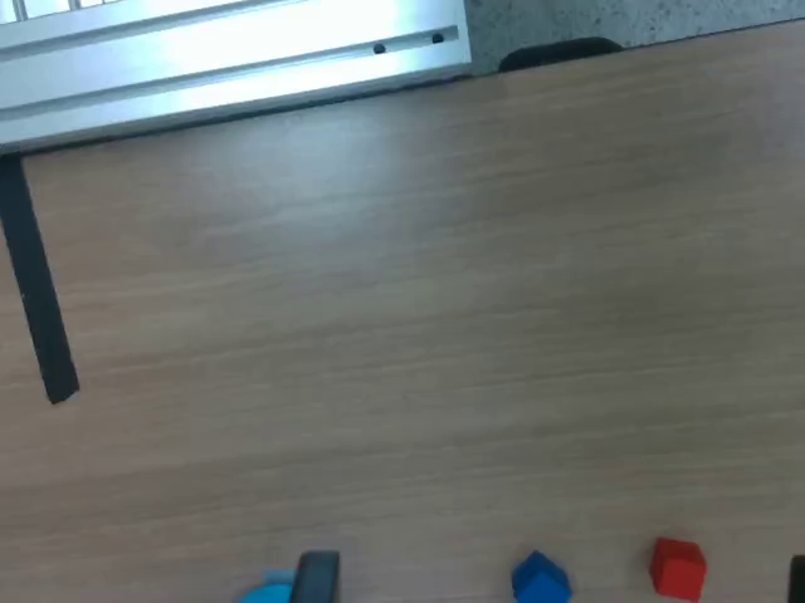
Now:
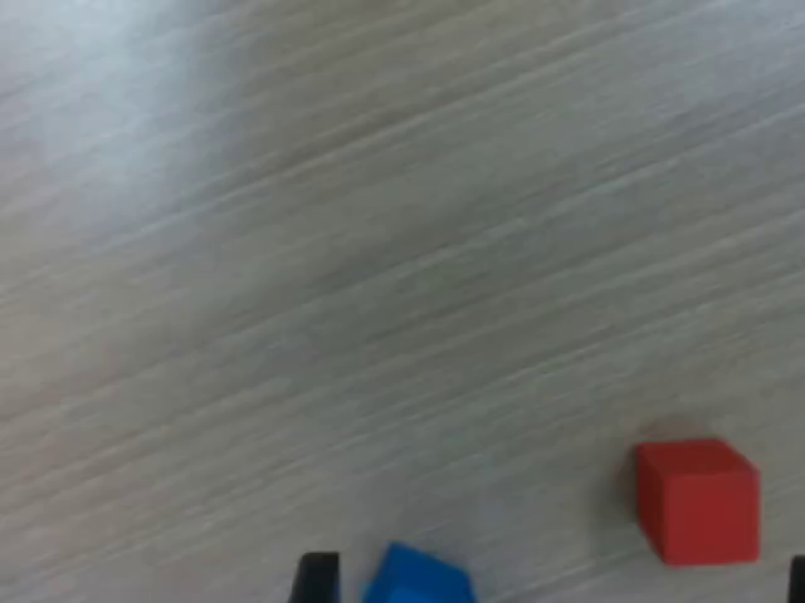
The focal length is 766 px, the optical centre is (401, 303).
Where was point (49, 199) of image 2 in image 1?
[429, 368]
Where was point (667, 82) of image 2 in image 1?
[713, 388]
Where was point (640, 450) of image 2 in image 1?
[659, 540]
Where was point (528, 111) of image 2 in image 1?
[648, 384]
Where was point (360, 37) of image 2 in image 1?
[582, 336]
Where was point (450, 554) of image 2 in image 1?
[559, 563]
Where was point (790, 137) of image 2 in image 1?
[763, 424]
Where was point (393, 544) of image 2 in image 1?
[534, 551]
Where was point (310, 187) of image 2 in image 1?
[542, 391]
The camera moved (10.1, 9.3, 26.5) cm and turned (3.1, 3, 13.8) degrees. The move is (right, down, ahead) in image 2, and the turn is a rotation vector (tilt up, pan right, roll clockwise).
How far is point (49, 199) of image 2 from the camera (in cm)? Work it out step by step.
Match in image 1: (429, 368)
Lens distortion: small
Without the rotation = (429, 368) rotated by (-3.1, -3, -13.8) degrees = (409, 406)
Disparity in x = 409 − 49 = 360 px
Pixels from centre = 409 − 401 = 8 px
Depth = (focal length × move right − pixels from centre × move ahead) ÷ disparity = (766 × 10.1 − 8 × 26.5) ÷ 360 = (7736.6 − 212) ÷ 360 = 7524.6 ÷ 360 = 20.9 cm
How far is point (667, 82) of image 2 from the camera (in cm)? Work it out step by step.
Match in image 1: (713, 388)
Lens distortion: small
Without the rotation = (713, 388) rotated by (-3.1, -3, -13.8) degrees = (685, 356)
Disparity in y = 356 − 82 = 274 px
Pixels from centre = 356 − 303 = 53 px
Depth = (focal length × move down − pixels from centre × move ahead) ÷ disparity = (766 × 9.3 − 53 × 26.5) ÷ 274 = (7123.8 − 1404.5) ÷ 274 = 5719.3 ÷ 274 = 20.9 cm
